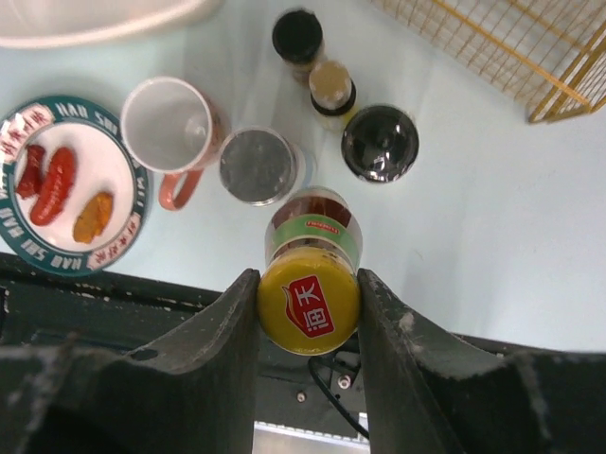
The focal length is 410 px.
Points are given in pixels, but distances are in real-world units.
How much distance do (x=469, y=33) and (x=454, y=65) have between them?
0.034 meters

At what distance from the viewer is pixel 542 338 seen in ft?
1.411

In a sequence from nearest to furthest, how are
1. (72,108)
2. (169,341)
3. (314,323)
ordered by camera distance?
(169,341)
(314,323)
(72,108)

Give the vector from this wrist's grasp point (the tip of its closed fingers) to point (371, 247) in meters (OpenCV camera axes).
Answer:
(0.072, 0.004, 0.294)

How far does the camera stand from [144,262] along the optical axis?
481 mm

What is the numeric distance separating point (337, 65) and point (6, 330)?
51.3 cm

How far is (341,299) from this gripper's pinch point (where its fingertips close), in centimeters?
2.8

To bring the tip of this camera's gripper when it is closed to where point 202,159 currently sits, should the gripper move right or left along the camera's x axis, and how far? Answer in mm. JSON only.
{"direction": "left", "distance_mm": 91}

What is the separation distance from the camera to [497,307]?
433 millimetres

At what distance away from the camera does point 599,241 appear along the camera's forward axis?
40.9 cm

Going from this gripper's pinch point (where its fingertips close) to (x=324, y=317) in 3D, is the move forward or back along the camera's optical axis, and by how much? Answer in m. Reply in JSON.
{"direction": "back", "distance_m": 0.026}

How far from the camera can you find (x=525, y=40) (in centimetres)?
39.5

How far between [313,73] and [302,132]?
0.157 meters

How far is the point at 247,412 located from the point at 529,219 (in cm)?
40.6

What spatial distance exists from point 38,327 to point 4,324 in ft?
0.149

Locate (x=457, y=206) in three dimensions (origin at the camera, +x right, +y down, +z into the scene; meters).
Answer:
(0.163, -0.021, 0.425)

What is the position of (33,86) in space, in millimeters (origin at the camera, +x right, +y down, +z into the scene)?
(-310, -162, 471)

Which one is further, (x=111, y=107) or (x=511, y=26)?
(x=111, y=107)

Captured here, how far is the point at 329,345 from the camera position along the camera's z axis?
0.126 metres

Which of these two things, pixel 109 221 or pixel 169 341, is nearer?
pixel 169 341

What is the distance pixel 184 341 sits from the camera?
0.265 ft

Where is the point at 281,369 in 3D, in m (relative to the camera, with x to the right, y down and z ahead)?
(-0.025, 0.165, 0.470)

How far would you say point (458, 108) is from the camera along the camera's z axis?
0.413m

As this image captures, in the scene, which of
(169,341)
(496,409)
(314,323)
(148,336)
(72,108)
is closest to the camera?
(496,409)

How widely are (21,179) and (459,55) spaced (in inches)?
19.47

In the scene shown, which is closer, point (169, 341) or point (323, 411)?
point (169, 341)

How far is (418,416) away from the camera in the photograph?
0.198 feet
